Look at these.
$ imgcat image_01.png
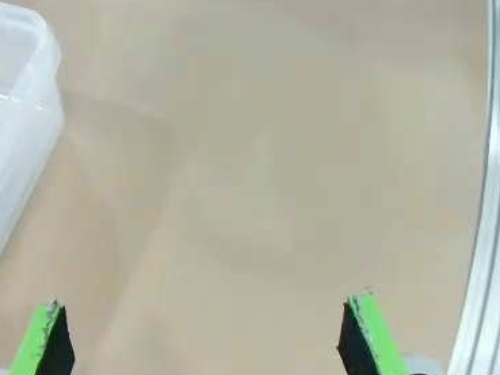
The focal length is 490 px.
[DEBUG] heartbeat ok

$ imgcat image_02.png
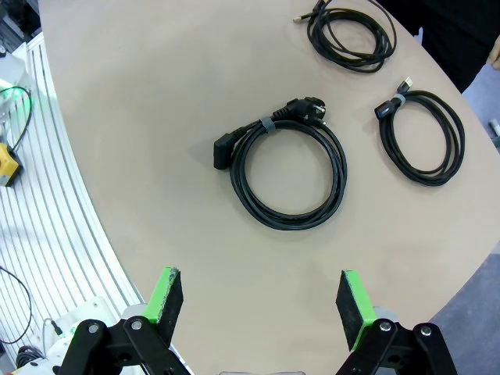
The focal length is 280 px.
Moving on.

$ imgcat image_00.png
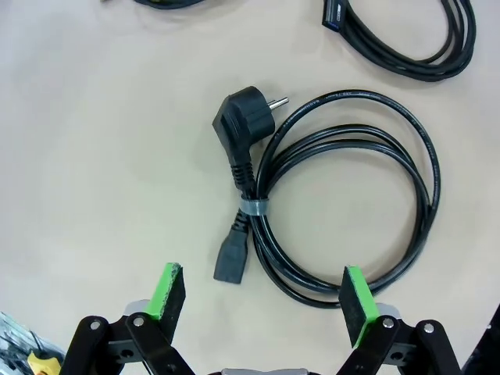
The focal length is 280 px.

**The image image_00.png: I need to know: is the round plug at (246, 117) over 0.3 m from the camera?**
No.

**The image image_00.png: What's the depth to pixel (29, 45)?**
0.210 m.

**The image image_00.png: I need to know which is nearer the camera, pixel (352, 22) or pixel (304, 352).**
Pixel (352, 22).

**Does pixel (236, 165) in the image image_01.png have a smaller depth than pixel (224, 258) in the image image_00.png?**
No.

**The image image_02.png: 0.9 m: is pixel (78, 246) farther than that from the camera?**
No.

